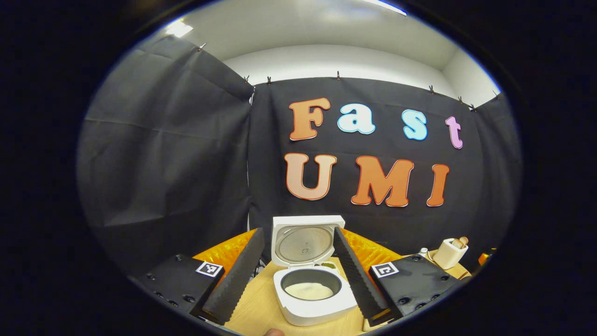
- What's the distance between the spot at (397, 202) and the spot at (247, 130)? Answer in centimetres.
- Close to 112.3 centimeters.
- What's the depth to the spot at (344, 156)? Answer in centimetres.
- It's 82.7 centimeters away.
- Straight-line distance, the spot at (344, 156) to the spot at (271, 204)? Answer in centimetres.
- Somewhere around 58.2 centimeters.
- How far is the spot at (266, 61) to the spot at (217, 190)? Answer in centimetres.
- Around 133.2 centimeters.
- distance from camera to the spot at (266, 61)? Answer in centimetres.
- That's 103.5 centimeters.
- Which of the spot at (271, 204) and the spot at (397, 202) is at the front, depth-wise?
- The spot at (397, 202) is nearer.
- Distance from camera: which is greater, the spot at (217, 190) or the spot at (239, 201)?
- It would be the spot at (239, 201).
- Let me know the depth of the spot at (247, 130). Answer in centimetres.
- Roughly 100.4 centimeters.
